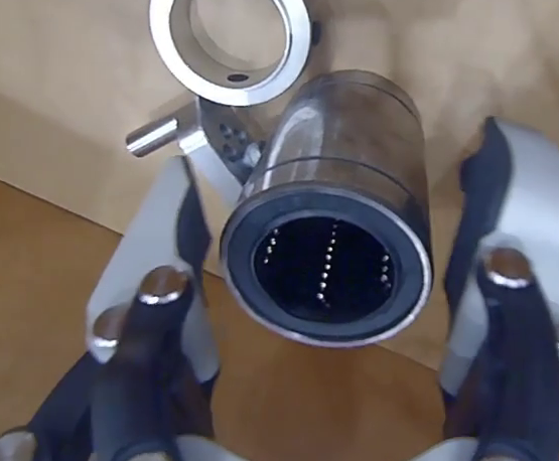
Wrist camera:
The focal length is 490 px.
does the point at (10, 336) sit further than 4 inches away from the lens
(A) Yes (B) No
A
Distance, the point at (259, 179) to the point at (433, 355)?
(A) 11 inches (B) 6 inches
B
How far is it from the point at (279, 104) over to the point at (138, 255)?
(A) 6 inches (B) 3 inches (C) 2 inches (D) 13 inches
B
